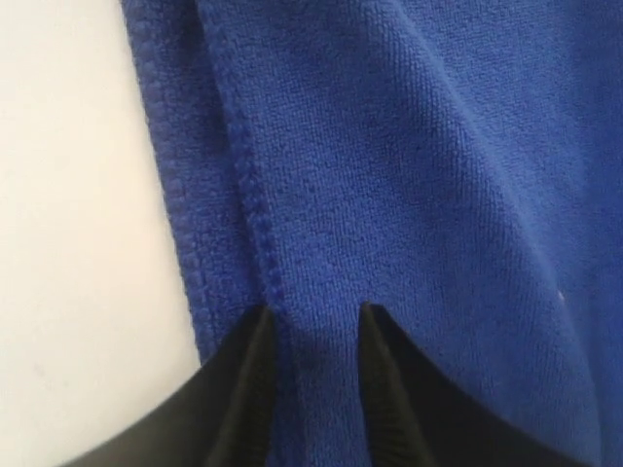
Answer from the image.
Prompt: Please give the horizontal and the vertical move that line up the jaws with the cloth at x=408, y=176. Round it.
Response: right: 0.03 m, then up: 0.03 m

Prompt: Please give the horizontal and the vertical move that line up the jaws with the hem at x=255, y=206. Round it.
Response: left: 0.02 m, then up: 0.03 m

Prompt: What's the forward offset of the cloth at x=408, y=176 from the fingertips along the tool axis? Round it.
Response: approximately 0.03 m

